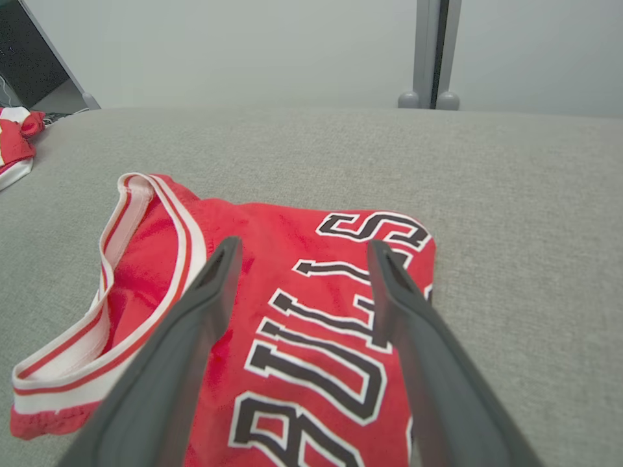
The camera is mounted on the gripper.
distance from camera to point x=169, y=152? Round it.
Answer:
Estimated at 35 centimetres.
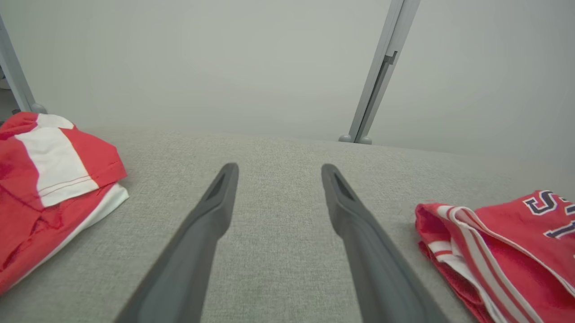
distance from camera to point x=321, y=220? Round it.
Answer:
Estimated at 23 centimetres.
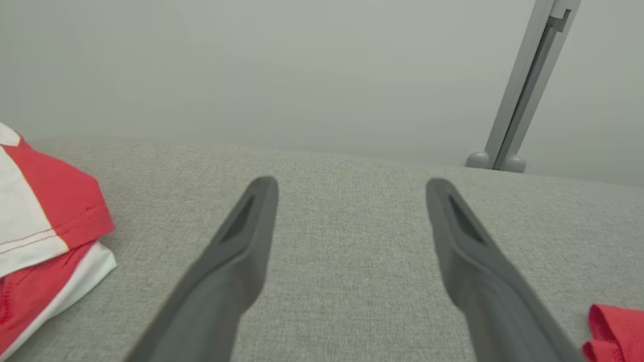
distance from camera to point x=137, y=67? Round it.
Answer:
Estimated at 67 centimetres.
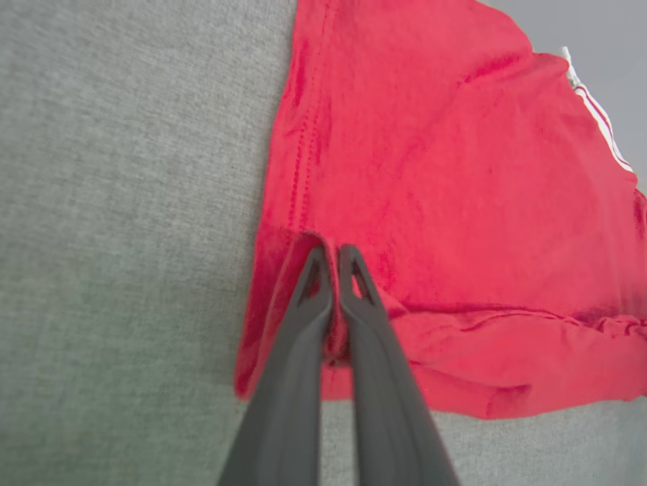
distance from camera to point x=3, y=287? Round it.
Answer:
Estimated at 8 centimetres.
